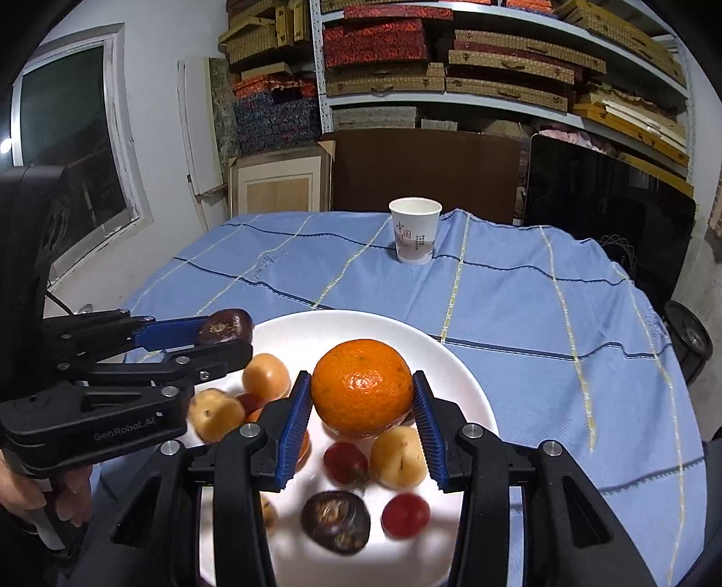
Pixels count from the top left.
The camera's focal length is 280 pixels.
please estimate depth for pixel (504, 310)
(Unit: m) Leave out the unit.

0.306

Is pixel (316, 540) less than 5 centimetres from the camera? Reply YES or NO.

NO

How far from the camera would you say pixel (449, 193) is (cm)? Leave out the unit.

108.1

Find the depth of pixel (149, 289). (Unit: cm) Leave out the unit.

38.8

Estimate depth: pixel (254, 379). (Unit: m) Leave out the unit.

0.212

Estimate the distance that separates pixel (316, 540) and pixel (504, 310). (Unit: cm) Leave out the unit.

30.3

